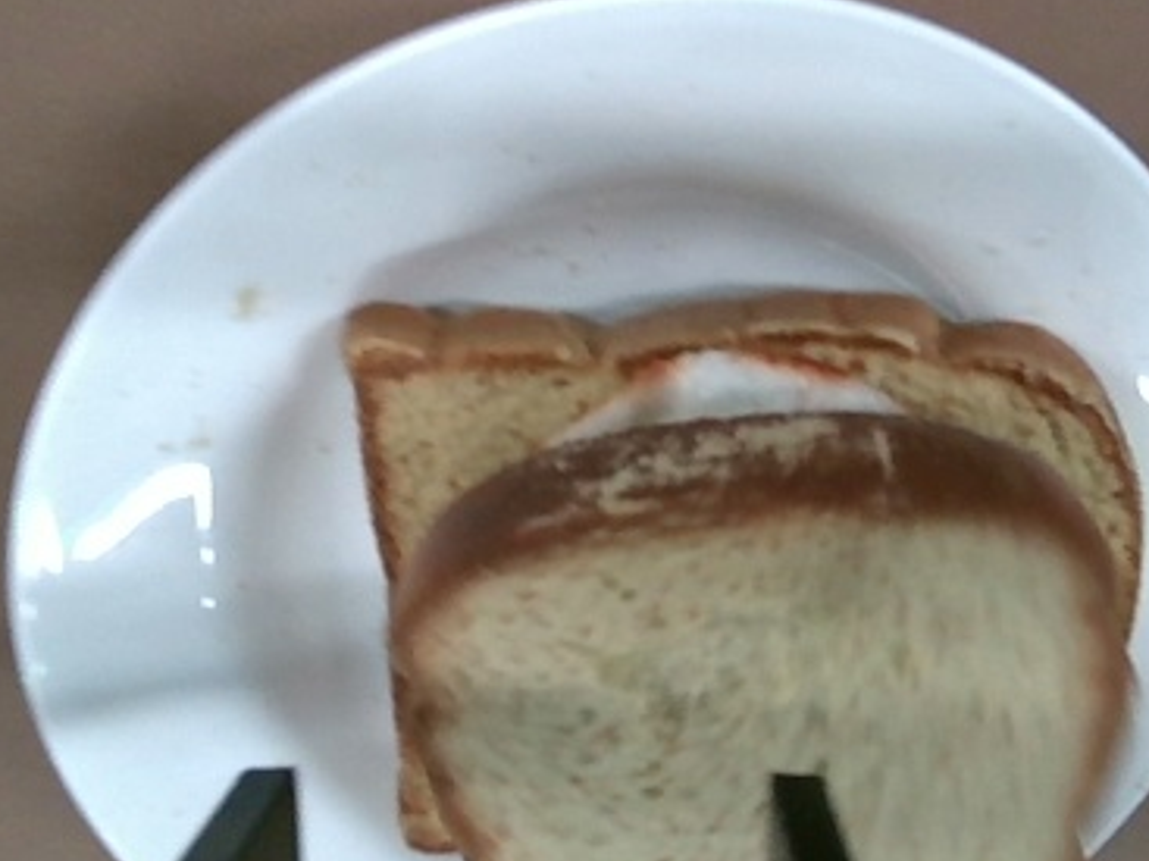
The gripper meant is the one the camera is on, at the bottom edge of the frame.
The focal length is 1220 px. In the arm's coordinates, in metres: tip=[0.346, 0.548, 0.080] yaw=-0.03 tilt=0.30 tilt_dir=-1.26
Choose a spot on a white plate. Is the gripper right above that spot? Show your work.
White plate: pixel (173, 417)
Where the gripper would land: (534, 736)
Offset right in the picture ≈ -0.056 m
Offset up in the picture ≈ 0.037 m
Picture right, in the arm's axes = (cos(yaw), sin(yaw)) = (cos(-0.03), sin(-0.03)) = (1.000, -0.030)
Picture up, in the arm's axes = (-sin(yaw), cos(yaw)) = (0.030, 1.000)
Move = offset right × picture right + offset up × picture up = -0.056 × (1.000, -0.030) + 0.037 × (0.030, 1.000) = (-0.055, 0.039) m
Goal = tip + move = (0.346, 0.548) + (-0.055, 0.039) = (0.291, 0.587) m
Length of the move = √((-0.055)² + 0.039²) = 0.067 m
Lined up (within 0.02 m)? 0.067 ≥ 0.02, so no
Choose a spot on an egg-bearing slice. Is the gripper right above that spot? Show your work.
Egg-bearing slice: pixel (433, 405)
Where the gripper would land: (534, 736)
Offset right in the picture ≈ -0.013 m
Offset up in the picture ≈ 0.040 m
Picture right, in the arm's axes = (cos(yaw), sin(yaw)) = (cos(-0.03), sin(-0.03)) = (1.000, -0.030)
Picture up, in the arm's axes = (-sin(yaw), cos(yaw)) = (0.030, 1.000)
Move = offset right × picture right + offset up × picture up = -0.013 × (1.000, -0.030) + 0.040 × (0.030, 1.000) = (-0.012, 0.040) m
Goal = tip + move = (0.346, 0.548) + (-0.012, 0.040) = (0.334, 0.588) m
Length of the move = √((-0.012)² + 0.040²) = 0.042 m
Lined up (within 0.02 m)? 0.042 ≥ 0.02, so no
